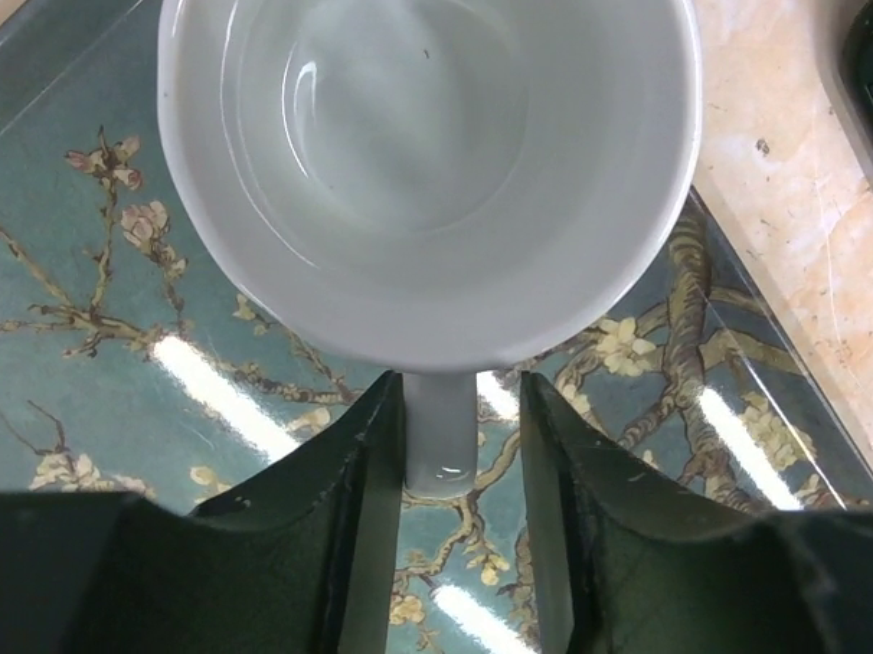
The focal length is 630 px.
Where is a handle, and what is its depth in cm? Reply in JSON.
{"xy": [441, 395], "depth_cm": 12.4}
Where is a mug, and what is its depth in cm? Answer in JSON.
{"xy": [432, 114], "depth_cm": 17.8}
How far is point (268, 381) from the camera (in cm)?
20.3
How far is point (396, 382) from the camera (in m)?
0.13
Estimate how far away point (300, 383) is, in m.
0.20
